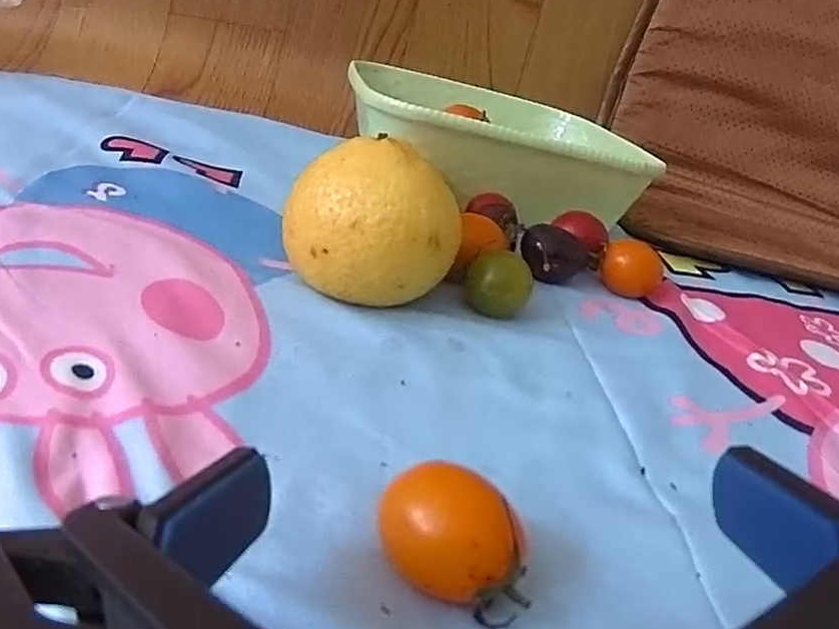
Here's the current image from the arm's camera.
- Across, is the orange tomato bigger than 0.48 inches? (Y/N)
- Y
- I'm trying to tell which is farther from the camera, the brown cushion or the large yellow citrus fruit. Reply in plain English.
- The brown cushion sits farther back.
